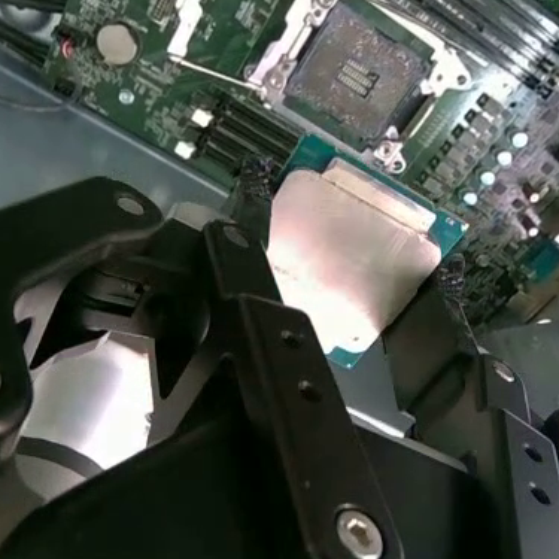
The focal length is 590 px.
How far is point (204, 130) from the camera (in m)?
0.315
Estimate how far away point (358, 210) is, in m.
0.135
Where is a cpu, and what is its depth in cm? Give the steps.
Pixel: (352, 252)
Edge pixels: (276, 195), (409, 302)
Size in the image = √((409 - 276)² + (302 - 195)²) = 171 px
Actual size ≈ 4.3 cm
Depth = focal length × actual size / size in the image = 590 × 4.3 / 171 = 14.8 cm
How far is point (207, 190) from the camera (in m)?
0.333
